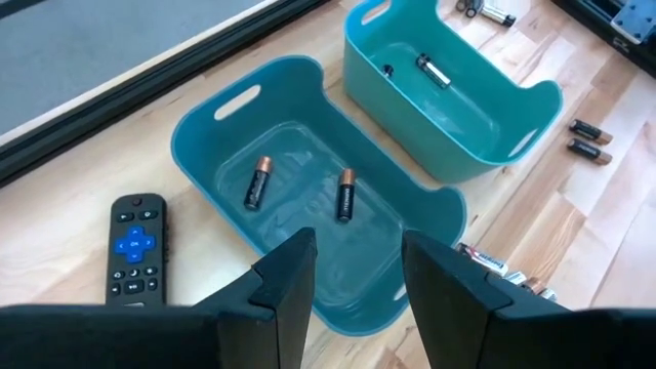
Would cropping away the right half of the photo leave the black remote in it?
yes
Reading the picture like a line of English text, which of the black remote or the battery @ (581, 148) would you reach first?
the black remote
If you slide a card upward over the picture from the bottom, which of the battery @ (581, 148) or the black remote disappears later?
the battery
